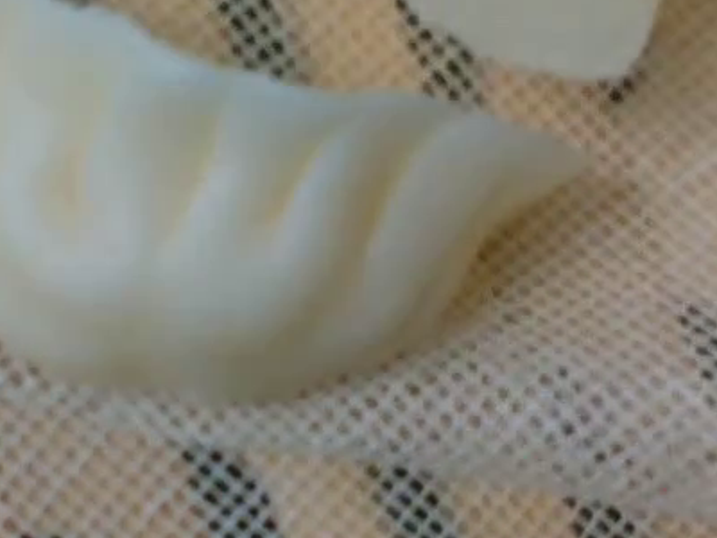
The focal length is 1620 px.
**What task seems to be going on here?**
Picking up or placing a dumpling

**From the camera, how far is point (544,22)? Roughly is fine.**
118 mm

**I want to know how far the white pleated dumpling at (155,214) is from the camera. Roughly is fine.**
107 mm

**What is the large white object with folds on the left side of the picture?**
A pleated dumpling

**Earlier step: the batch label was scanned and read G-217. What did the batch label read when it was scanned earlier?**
The batch label read G-217.

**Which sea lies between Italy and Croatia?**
The Adriatic Sea lies between Italy and Croatia.

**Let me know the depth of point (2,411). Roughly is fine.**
114 mm

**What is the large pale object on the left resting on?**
It is resting on a whitish mesh cloth.

